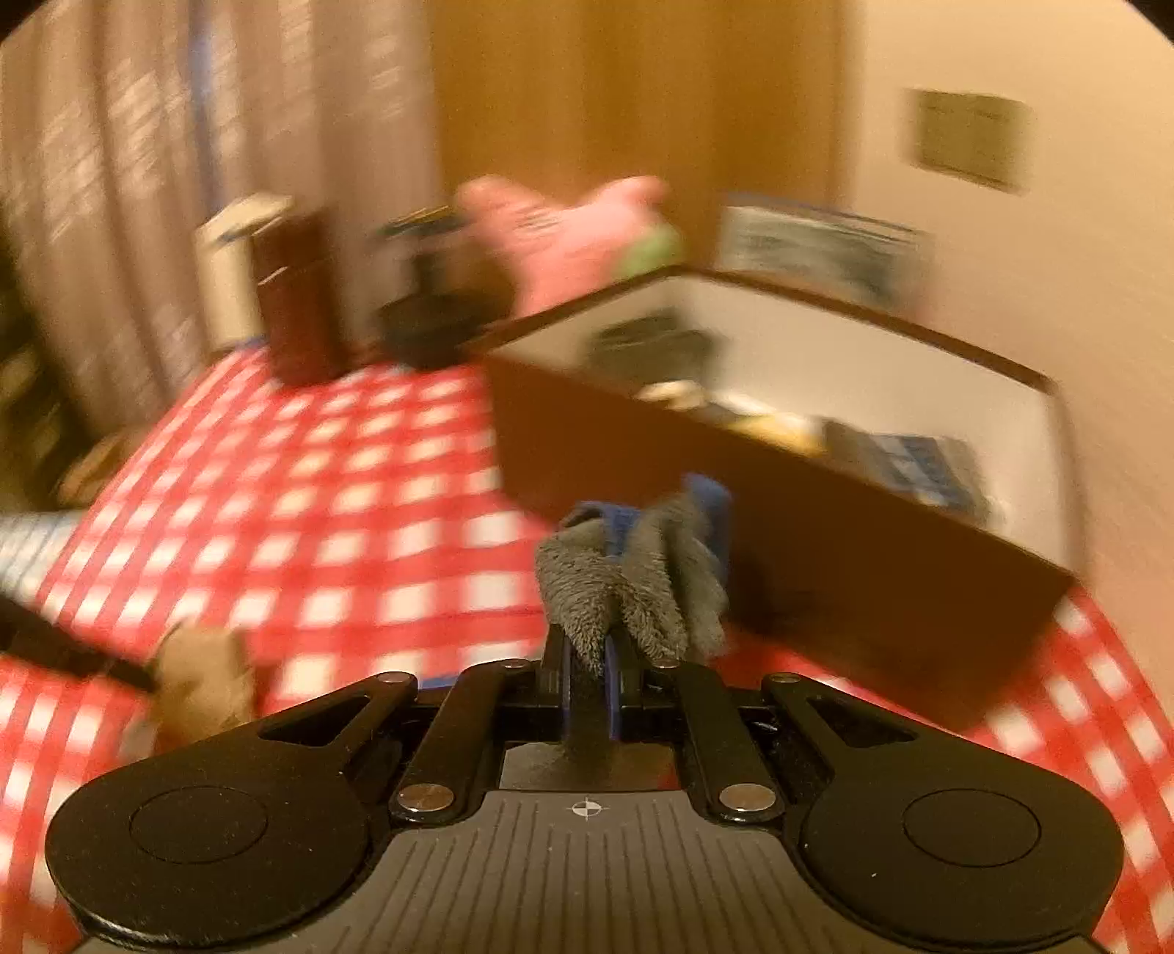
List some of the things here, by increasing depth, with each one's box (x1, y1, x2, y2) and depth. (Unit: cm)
brown box: [479, 268, 1083, 729], 20.3 cm
wall switch plate: [912, 90, 1027, 191], 31.6 cm
yellow object: [727, 414, 825, 456], 36.0 cm
dark folded cloth: [584, 308, 719, 387], 42.9 cm
brown box: [250, 210, 348, 387], 48.2 cm
pink starfish plush toy: [456, 176, 681, 316], 51.2 cm
white container: [194, 193, 294, 351], 113.7 cm

